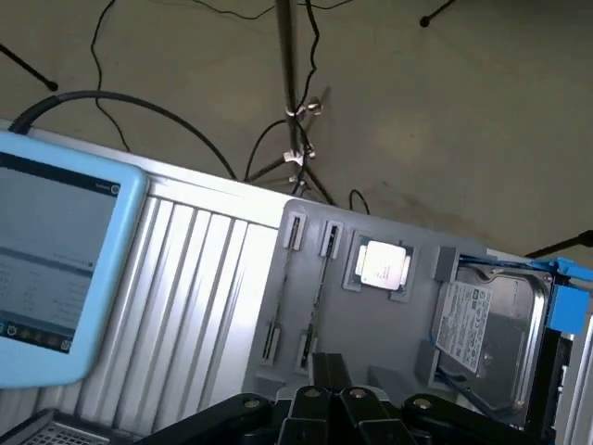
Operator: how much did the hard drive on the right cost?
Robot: i can't tell what the hard drive cost from a photo.
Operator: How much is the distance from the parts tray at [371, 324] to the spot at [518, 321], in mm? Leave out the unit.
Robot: 151
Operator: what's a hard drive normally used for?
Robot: storing computer data
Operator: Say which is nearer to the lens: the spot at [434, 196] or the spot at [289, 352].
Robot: spot at [289, 352]
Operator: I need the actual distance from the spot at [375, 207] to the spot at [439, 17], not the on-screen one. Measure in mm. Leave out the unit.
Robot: 717
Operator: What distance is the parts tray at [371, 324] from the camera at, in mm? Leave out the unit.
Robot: 358
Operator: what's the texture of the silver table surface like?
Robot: it has long, straight grooves running along it.
